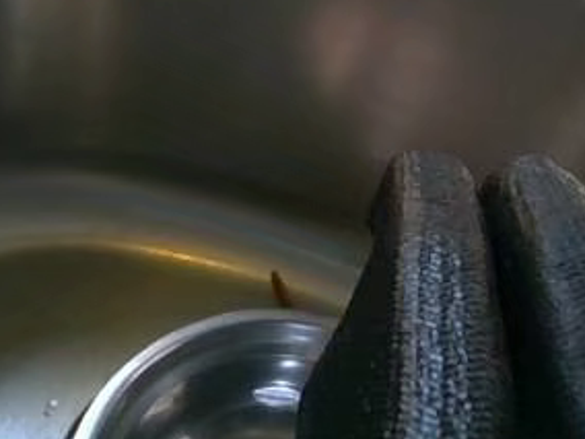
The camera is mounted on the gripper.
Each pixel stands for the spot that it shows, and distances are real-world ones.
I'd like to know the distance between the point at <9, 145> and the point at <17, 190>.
Just about 2.3 centimetres.

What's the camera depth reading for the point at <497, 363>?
Looks like 6.6 centimetres.

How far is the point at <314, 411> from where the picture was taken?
About 6.8 centimetres.

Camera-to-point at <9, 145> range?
41.8 centimetres from the camera.

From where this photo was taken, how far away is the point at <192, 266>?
43.7 centimetres.

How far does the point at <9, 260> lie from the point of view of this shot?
Depth: 41.9 centimetres.

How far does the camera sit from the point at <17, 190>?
Depth: 42.6 centimetres.

